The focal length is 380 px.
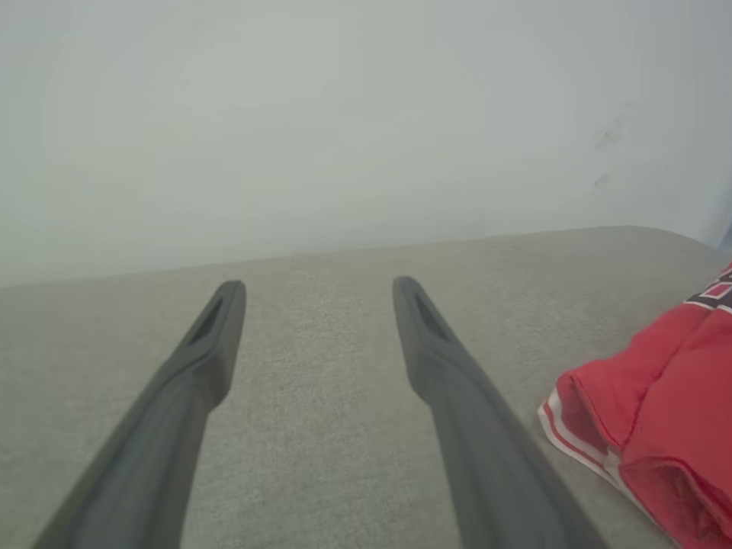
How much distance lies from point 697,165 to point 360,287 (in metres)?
0.911

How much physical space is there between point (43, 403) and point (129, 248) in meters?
0.354

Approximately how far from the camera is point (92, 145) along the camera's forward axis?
44.9 centimetres

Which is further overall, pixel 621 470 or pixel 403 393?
pixel 403 393

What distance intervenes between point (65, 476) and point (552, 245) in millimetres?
525

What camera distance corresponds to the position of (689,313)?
0.256 m

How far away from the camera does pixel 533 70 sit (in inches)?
23.89

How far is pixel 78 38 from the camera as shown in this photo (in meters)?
0.395

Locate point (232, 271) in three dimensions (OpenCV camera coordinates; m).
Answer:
(-0.141, -0.003, 0.388)

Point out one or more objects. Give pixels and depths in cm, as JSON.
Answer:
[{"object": "garment", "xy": [711, 396], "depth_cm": 20.2}]

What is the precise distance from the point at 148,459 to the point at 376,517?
0.163m

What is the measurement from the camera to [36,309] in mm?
314

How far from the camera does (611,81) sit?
667 mm

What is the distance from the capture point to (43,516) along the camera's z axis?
168mm

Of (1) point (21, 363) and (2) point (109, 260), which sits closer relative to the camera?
(1) point (21, 363)

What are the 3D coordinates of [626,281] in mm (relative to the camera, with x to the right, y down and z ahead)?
(276, 7, 411)

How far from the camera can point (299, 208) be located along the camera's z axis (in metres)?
0.582
